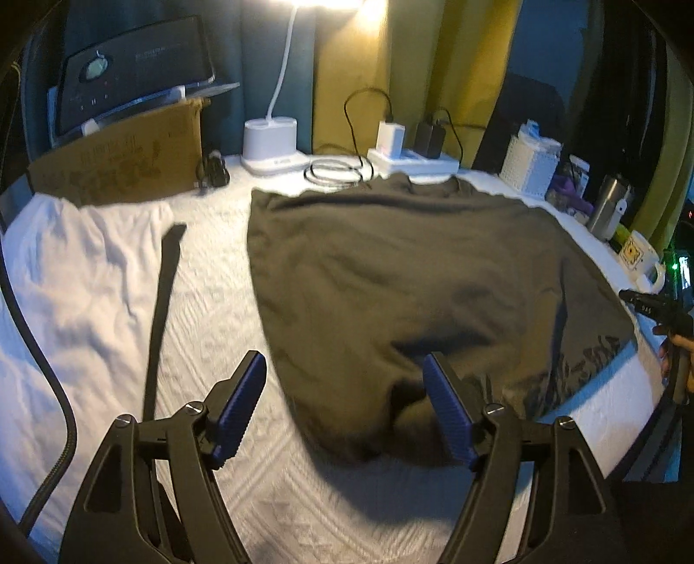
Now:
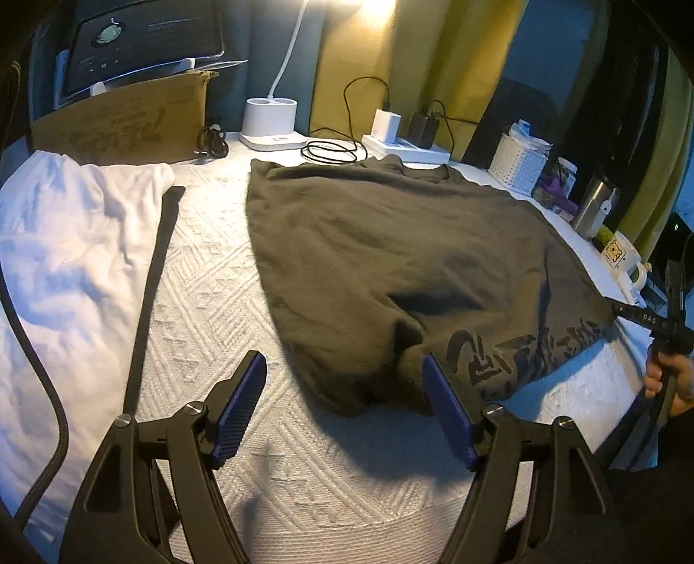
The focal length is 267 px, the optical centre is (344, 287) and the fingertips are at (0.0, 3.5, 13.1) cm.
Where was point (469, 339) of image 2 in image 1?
[478, 383]
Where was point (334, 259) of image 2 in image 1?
[338, 304]
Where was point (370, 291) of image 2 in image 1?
[374, 341]
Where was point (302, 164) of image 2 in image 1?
[305, 191]
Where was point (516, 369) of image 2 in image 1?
[525, 414]
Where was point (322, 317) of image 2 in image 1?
[325, 369]
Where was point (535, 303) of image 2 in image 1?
[550, 329]
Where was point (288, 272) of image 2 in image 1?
[290, 320]
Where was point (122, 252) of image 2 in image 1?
[126, 305]
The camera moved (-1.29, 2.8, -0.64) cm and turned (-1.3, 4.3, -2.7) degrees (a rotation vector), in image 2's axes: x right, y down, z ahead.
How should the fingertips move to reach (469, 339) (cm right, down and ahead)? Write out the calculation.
Match in image 1: (478, 383)
Lens distortion: too large to triangulate
Depth ~ 16.1 cm
Right of the camera ~ 8.3 cm
Down from the camera ~ 3.5 cm
From the fingertips = (right, down, depth) - fingertips = (8.3, 3.5, 16.1) - (0.0, 3.5, 13.1) = (8.3, 0.0, 3.0) cm
Between the fingers? no
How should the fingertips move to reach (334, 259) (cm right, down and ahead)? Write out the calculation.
Match in image 1: (338, 304)
Lens distortion: small
With the camera's turn undone = (338, 304) rotated by (1.3, -4.3, 2.7) degrees = (317, 297)
Parallax in y = 297 - 259 = 38 px
Pixels from centre = 297 - 287 = 10 px
Depth = (focal length * move down - pixels from centre * move ahead) / parallax = (267 * 2.8 - 10 * (-0.64)) / 38 = (747.6 - (-6.4)) / 38 = 754 / 38 = 19.8 cm
Right of the camera = (x - centre x) * depth / focal length = (334 - 344) * 19.8 / 267 = -0.7 cm
Down from the camera = (y - centre y) * depth / focal length = (259 - 287) * 19.8 / 267 = -2.1 cm
From the fingertips = (right, down, depth) - fingertips = (-0.7, -2.1, 19.8) - (0.0, 3.5, 13.1) = (-0.7, -5.6, 6.7) cm
Between the fingers? no
